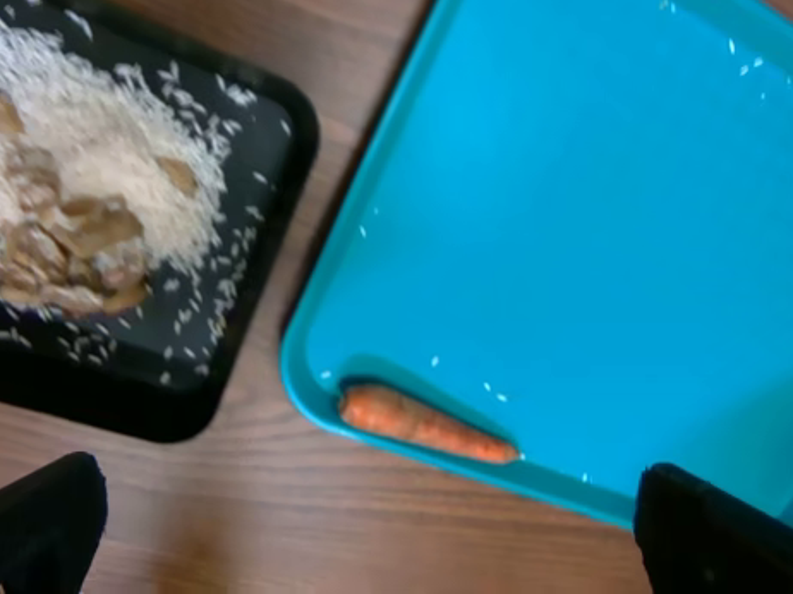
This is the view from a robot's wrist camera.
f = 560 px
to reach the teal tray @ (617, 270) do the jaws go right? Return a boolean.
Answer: True
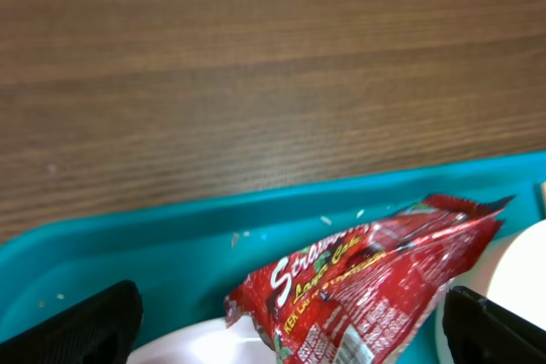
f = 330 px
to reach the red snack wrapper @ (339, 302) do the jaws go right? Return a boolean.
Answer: True
